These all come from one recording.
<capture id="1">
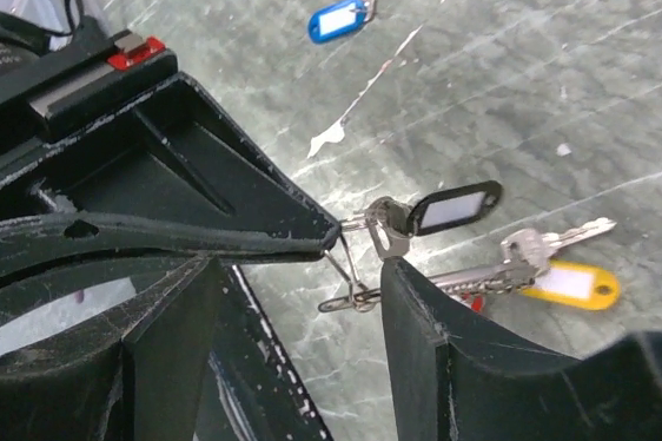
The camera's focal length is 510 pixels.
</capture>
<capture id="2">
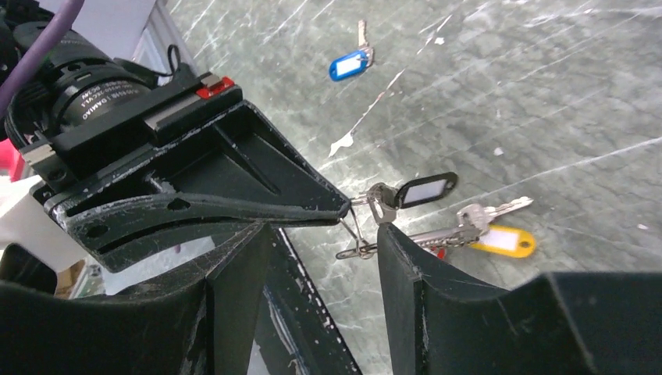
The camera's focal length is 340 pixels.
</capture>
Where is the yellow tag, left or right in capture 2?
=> Right
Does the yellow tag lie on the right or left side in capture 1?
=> Right
